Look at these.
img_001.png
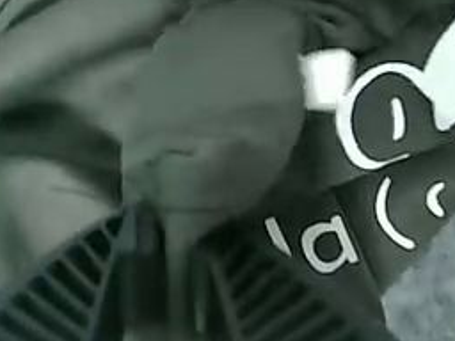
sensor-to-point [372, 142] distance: 18 centimetres
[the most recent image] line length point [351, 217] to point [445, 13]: 5 centimetres
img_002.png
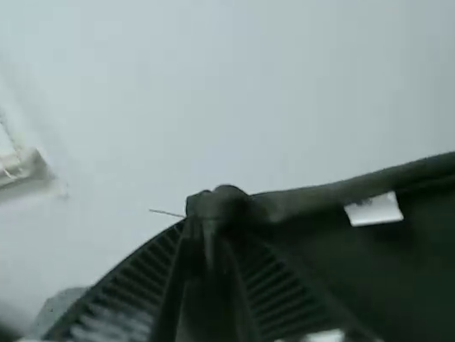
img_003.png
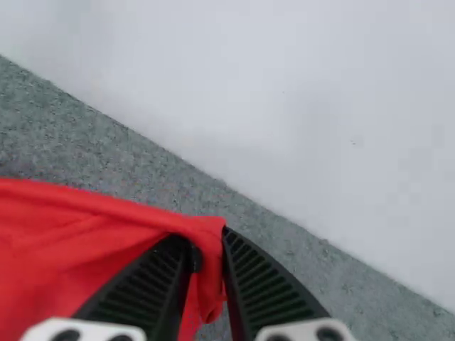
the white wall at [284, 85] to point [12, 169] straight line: 24 centimetres
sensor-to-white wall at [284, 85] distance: 28 centimetres
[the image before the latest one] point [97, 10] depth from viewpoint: 52 centimetres
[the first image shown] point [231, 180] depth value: 13 centimetres
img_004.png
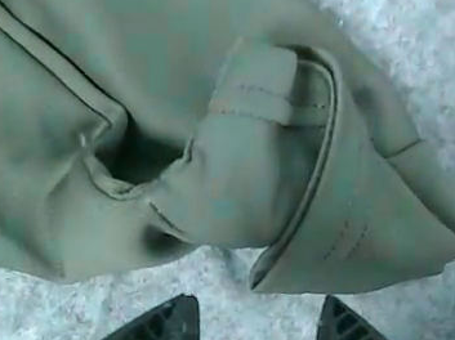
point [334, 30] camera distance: 17 centimetres
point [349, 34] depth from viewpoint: 18 centimetres
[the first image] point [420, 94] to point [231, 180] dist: 6 centimetres
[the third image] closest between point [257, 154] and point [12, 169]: point [12, 169]
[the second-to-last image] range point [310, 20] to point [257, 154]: 14 centimetres
